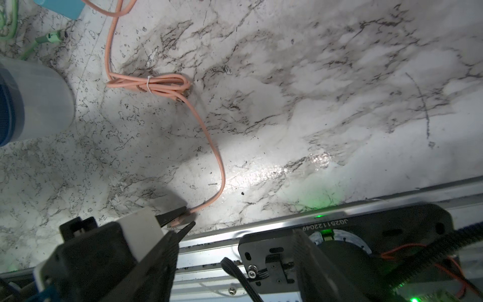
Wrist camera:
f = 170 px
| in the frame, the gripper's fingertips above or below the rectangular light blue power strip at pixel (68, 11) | Below |
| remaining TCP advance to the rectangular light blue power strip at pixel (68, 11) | 164 mm |
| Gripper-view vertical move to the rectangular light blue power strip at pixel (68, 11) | Up |
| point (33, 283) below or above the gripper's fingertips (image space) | Below |
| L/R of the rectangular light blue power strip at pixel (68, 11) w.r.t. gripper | Left |
